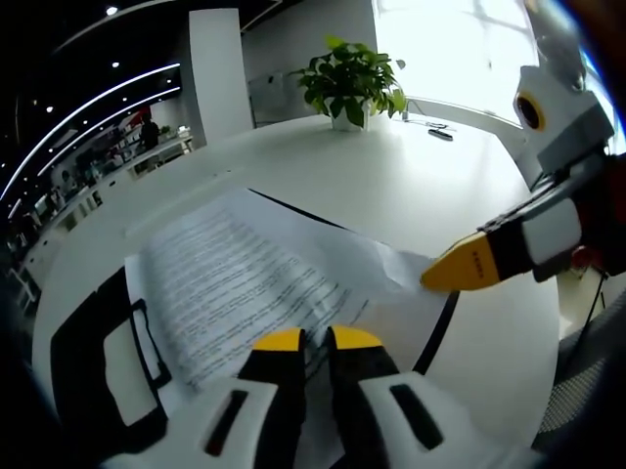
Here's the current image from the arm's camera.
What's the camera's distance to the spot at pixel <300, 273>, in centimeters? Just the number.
15.9
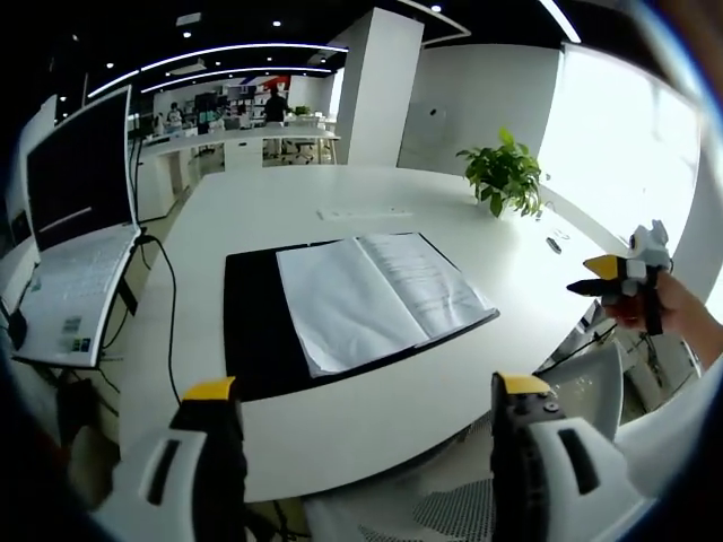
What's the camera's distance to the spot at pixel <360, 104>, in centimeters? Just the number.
234.6
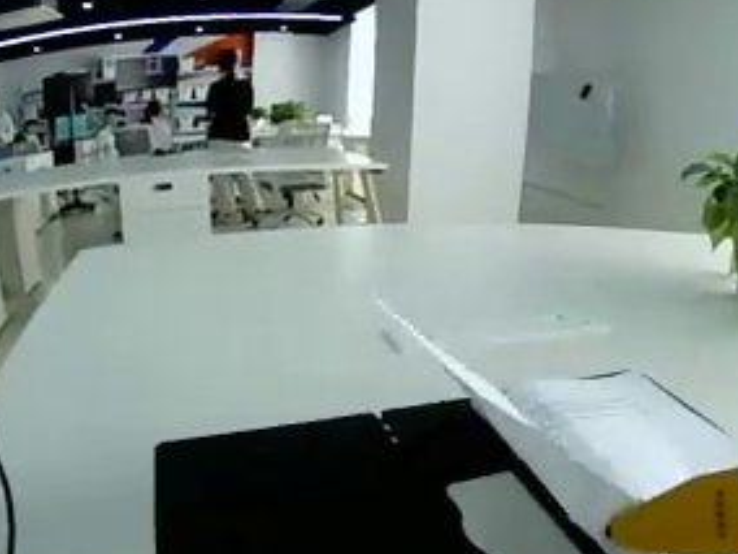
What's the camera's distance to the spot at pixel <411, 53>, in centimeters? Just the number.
281.4
